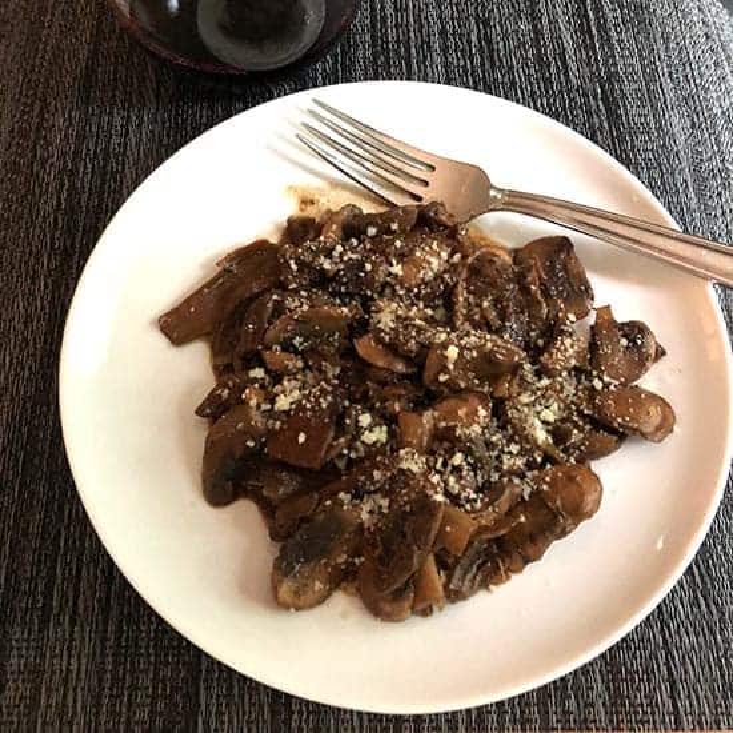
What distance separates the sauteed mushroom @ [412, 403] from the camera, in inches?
16
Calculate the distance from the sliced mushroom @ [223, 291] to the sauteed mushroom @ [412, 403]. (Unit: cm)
7
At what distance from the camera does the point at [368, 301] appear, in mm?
427
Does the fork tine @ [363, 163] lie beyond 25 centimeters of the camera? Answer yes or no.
Yes
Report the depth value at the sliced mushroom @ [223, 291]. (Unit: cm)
43
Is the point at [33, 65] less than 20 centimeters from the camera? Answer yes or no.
No
